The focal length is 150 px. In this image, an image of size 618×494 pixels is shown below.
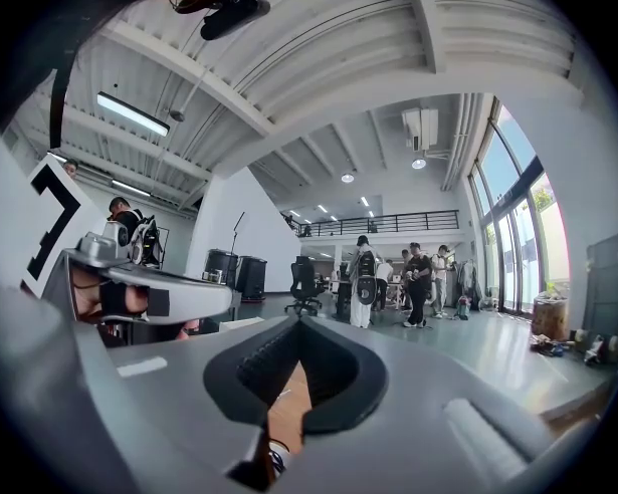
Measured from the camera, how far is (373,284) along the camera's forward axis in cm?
228.6

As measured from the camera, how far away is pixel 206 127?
4.969 feet

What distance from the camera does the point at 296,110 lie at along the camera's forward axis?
4.408 feet

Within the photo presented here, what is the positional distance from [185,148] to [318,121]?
7.644 ft

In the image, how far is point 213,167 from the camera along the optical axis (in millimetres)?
2444

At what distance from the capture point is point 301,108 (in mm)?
1302

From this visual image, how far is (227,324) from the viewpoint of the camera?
0.645 metres

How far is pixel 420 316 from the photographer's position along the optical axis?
2.410m

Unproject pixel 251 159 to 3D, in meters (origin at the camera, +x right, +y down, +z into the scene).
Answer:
(-0.837, -1.291, 1.946)

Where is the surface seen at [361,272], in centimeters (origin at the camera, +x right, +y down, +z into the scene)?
(83.9, 41.4, 236.0)

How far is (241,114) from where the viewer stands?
4.170 feet

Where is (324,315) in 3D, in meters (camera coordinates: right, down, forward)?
(0.314, 1.421, 2.979)

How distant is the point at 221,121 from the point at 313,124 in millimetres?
1266

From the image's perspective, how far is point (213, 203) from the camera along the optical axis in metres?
2.352

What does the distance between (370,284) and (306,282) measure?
1.237 metres
